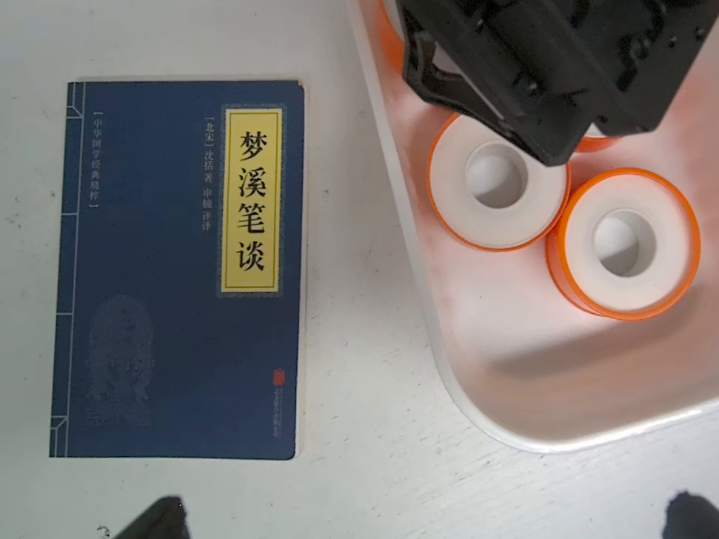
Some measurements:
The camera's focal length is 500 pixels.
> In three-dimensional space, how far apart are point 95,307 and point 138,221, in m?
0.047 metres
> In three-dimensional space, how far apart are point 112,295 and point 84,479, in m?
0.092 metres
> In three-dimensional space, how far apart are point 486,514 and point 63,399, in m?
0.225 metres
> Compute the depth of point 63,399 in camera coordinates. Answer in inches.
Looks like 11.3 inches.
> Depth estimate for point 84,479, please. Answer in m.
Its depth is about 0.295 metres.
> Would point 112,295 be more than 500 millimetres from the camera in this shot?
No
